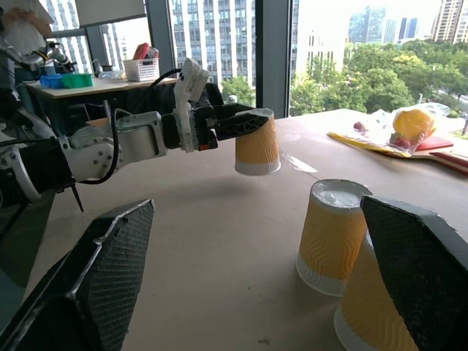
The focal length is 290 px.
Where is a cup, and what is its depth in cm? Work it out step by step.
Position in the image: (335, 226)
Endpoints: (321, 293), (344, 179)
Apparent span = √((344 - 321)² + (293 - 179)²) = 116 px
Real span ≈ 10.4 cm
Depth = focal length × real span / apparent span = 290 × 10.4 / 116 = 26.0 cm
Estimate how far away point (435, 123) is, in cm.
53.4
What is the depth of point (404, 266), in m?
0.076
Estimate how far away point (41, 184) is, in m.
0.327
